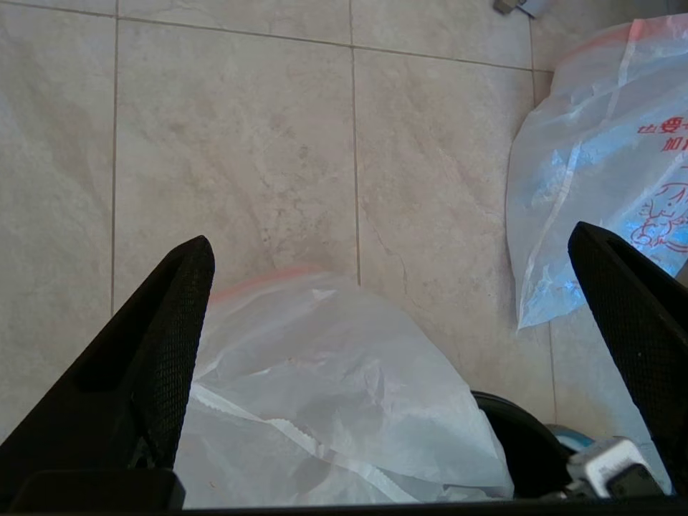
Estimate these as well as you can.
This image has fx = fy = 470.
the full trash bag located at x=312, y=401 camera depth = 0.323 meters
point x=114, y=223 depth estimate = 0.567 meters
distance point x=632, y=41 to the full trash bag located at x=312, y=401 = 0.544 meters
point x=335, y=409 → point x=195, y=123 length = 0.440 meters
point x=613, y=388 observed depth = 0.734 meters
